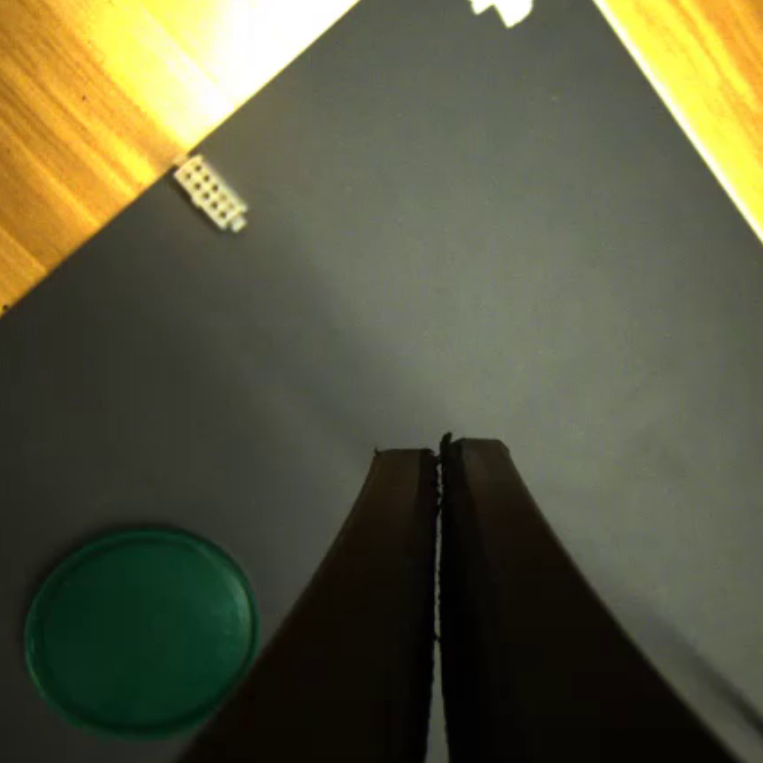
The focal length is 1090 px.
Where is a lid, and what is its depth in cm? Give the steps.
Pixel: (142, 629)
Edges: (24, 631), (257, 631)
Size in the image = 257 − 24 = 233 px
True size ≈ 7.7 cm
Depth = focal length × true size ÷ size in the image = 1090 × 7.7 ÷ 233 = 36.0 cm
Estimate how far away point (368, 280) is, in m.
0.383
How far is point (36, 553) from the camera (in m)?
0.374
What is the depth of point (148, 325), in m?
0.371
